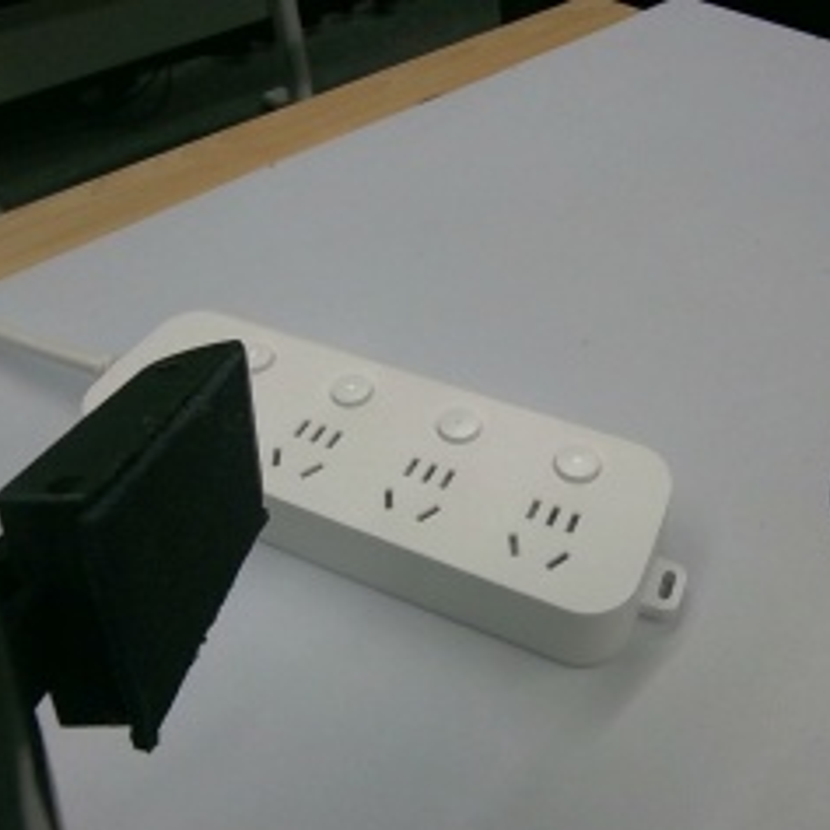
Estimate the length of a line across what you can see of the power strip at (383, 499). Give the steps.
Actual size ≈ 7.1 cm
Edges: (353, 575), (429, 383)
Apparent size = √((429 − 353)² + (575 − 383)²) = 206 px
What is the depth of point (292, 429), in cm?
25.9
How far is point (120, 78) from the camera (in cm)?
220.5
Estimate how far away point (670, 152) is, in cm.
45.2
